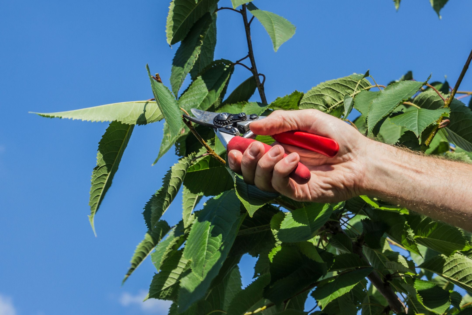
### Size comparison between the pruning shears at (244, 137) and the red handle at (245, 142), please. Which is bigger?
pruning shears

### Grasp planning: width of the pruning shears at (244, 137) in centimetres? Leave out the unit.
5.1

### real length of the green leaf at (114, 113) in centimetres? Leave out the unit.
16.3

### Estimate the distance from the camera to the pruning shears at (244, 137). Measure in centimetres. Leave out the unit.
78.2

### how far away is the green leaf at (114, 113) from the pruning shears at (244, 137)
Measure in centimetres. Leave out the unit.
16.4

